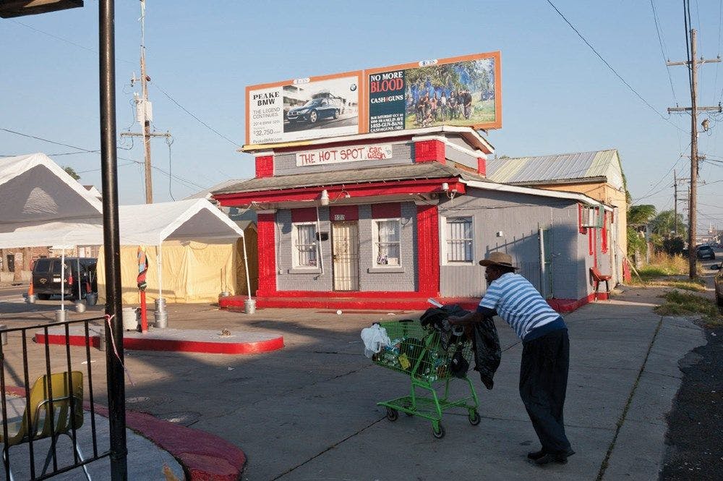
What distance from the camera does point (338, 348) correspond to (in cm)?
1220

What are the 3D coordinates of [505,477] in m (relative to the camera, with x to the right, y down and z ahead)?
(1.17, 1.93, 5.36)

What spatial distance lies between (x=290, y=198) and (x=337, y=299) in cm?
342

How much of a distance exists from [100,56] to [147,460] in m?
3.31

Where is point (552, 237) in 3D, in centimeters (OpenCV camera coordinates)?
(509, -8, 1756)

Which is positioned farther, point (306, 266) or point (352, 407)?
point (306, 266)

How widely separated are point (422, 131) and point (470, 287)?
4.86m

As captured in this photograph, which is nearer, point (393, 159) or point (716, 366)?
point (716, 366)

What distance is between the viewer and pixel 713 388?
8.65 metres

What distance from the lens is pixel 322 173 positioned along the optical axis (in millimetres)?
21266

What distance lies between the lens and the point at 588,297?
18.8 m

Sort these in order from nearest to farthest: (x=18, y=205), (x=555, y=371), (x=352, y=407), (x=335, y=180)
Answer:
(x=555, y=371) → (x=352, y=407) → (x=18, y=205) → (x=335, y=180)

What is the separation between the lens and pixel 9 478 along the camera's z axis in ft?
14.9

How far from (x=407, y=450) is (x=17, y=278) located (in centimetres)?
5453

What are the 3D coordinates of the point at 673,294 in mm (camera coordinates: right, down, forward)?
(9307, 1618, 19609)

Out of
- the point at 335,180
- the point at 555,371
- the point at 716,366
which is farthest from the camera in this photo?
the point at 335,180

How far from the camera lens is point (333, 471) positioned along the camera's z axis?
5543 millimetres

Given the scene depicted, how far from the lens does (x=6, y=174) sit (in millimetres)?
9836

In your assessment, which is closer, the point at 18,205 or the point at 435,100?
the point at 18,205

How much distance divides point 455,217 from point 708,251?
2357 inches

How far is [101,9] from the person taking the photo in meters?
4.83

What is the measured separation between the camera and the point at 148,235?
14742 mm

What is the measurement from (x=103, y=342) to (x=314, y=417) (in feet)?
24.8
